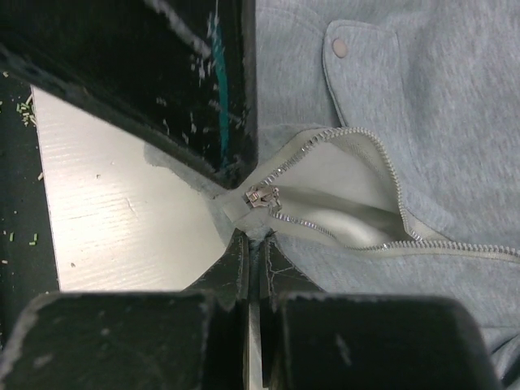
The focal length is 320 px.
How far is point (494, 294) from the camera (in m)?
0.205
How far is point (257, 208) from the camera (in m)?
0.134
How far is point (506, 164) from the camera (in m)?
0.227
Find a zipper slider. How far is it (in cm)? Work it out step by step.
Position in the image: (262, 195)
Endpoints: (245, 193), (278, 199)
Span in pixels = √((278 - 245)² + (199 - 193)²) = 34 px
Actual span ≈ 1.5 cm
Depth = focal length · actual span / span in pixels = 320 · 1.5 / 34 = 14.1 cm
